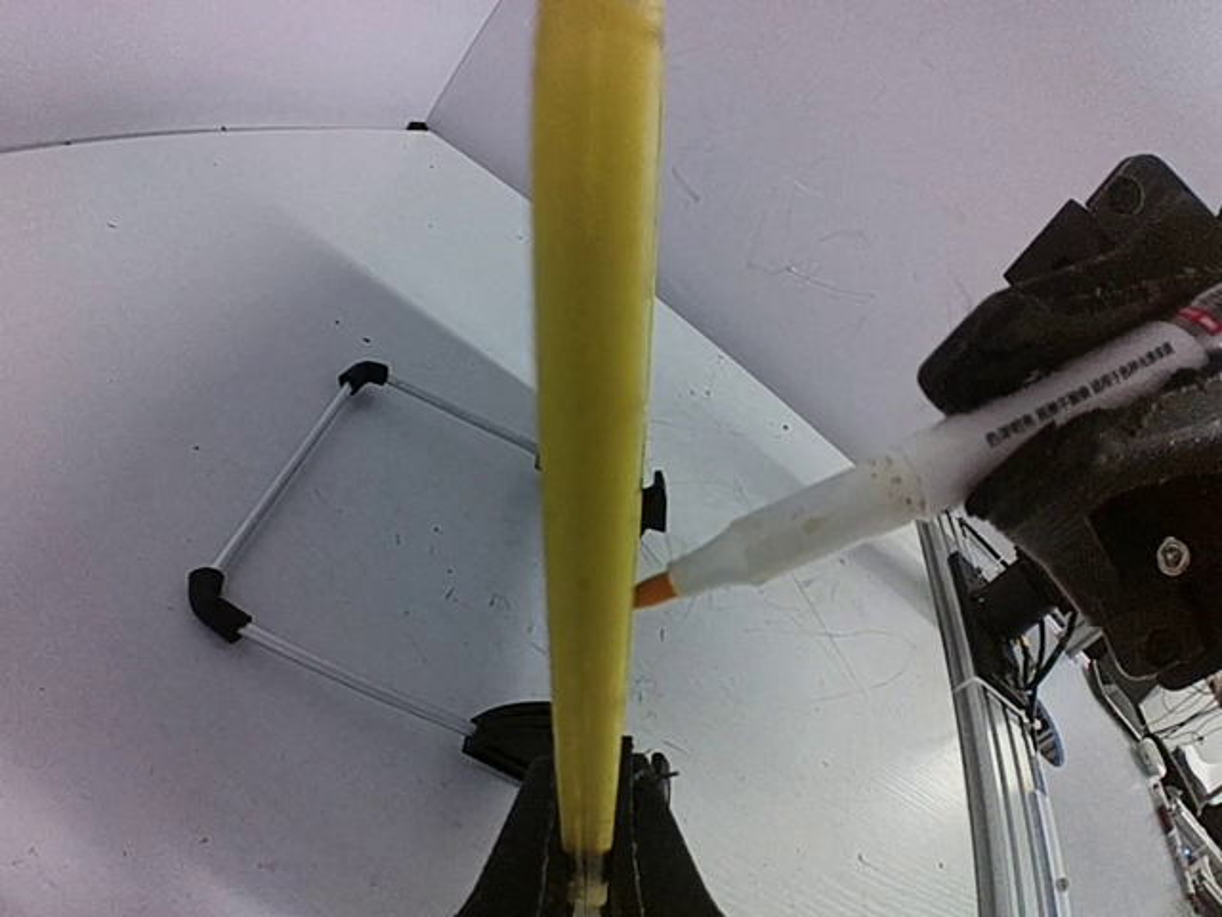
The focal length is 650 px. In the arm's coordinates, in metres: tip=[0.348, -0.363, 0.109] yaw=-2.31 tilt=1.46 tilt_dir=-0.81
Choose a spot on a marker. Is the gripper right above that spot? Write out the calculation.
Marker: pixel (927, 476)
Where the gripper would land: (596, 776)
Gap right in the picture ≈ 0.000 m
Gap up in the picture ≈ 0.003 m
Picture right, in the arm's axes = (cos(yaw), sin(yaw)) = (cos(-2.31), sin(-2.31)) = (-0.674, -0.739)
Picture up, in the arm's axes = (-sin(yaw), cos(yaw)) = (0.739, -0.674)
Move = gap right * picture right + gap up * picture up = 0.000 * (-0.674, -0.739) + 0.003 * (0.739, -0.674) = (0.002, -0.002) m
Target = tip + move = (0.348, -0.363) + (0.002, -0.002) = (0.350, -0.365) m
Length of the move = sqrt(0.002^2 + (-0.002)^2) = 0.003 m
Lined up (within 0.02 m)? 0.003 < 0.02, so yes
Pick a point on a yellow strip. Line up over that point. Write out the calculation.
Yellow strip: pixel (600, 46)
Where the gripper would land: (596, 776)
Gap right in the picture ≈ -0.052 m
Gap up in the picture ≈ -0.013 m (as if seen from straight overhead; perspective puts the point's pixel above the landing spot)
Picture right, in the arm's axes = (cos(yaw), sin(yaw)) = (cos(-2.31), sin(-2.31)) = (-0.674, -0.739)
Picture up, in the arm's axes = (-sin(yaw), cos(yaw)) = (0.739, -0.674)
Move = gap right * picture right + gap up * picture up = -0.052 * (-0.674, -0.739) + (-0.013) * (0.739, -0.674) = (0.025, 0.047) m
Target = tip + move = (0.348, -0.363) + (0.025, 0.047) = (0.373, -0.316) m
Length of the move = sqrt(0.025^2 + 0.047^2) = 0.053 m
Already lined up (within 0.02 m)? 0.053 >= 0.02, so no
